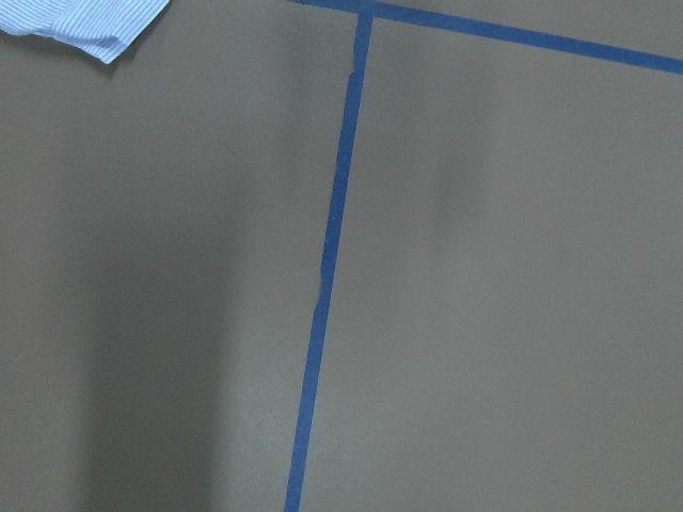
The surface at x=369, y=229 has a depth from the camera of 335 mm.
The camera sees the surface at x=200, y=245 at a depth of 327 mm.
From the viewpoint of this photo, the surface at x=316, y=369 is 336 mm away.
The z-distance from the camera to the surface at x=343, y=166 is 332 mm.
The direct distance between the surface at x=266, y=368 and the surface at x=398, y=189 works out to 151 mm.
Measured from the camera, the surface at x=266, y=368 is 333 mm away.
